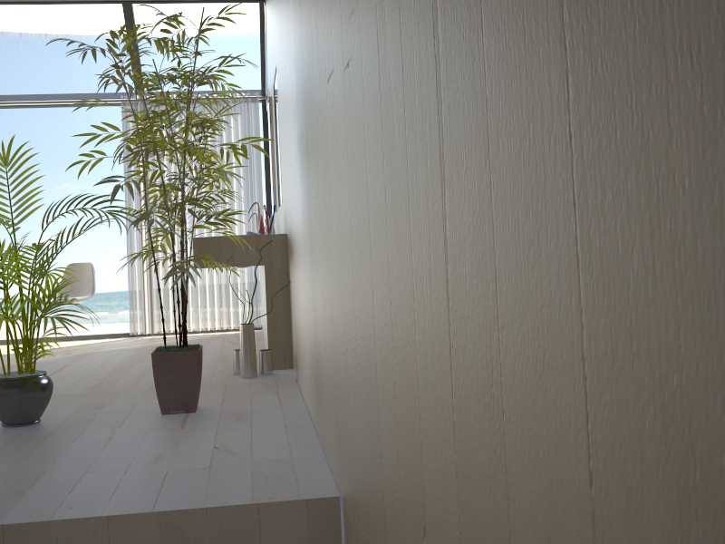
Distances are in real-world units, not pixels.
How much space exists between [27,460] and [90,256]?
1481 centimetres

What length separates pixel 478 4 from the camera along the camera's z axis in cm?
72

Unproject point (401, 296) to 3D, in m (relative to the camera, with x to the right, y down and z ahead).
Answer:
(0.06, 0.03, 1.17)

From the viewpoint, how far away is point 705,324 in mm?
394

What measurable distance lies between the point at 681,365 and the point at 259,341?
5892 millimetres

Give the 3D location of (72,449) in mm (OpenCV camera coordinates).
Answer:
(-1026, 624, 2854)

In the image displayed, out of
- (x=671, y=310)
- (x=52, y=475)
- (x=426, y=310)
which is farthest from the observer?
(x=52, y=475)

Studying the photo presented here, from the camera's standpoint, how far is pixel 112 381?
4.45 m

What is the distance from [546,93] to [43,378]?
10.3 feet

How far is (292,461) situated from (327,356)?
0.40 metres

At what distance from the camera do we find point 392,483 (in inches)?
52.8

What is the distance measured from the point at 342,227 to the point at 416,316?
82 cm

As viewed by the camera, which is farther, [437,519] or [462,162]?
[437,519]

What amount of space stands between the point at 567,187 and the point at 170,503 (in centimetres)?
187

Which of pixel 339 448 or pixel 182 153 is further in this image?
pixel 182 153

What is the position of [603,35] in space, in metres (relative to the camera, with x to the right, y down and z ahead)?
(0.15, -0.14, 0.48)

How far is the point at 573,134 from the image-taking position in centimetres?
53

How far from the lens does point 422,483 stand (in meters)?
1.10

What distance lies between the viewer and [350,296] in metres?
1.78

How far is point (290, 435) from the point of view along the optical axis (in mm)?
2918

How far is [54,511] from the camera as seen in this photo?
2.14 meters

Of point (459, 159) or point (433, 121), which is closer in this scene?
point (459, 159)

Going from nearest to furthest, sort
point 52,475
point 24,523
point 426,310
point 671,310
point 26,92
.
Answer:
point 671,310, point 426,310, point 24,523, point 52,475, point 26,92
